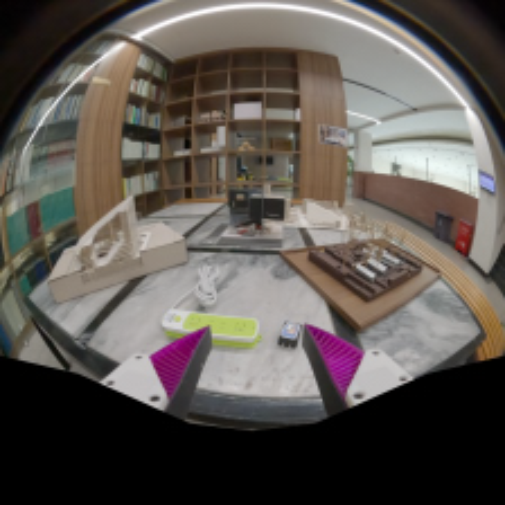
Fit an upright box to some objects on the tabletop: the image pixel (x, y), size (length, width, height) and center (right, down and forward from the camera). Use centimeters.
- green white power strip: [226, 330], [19.9, 5.5, 3.1], [-8.5, 15.6, 36.4] cm

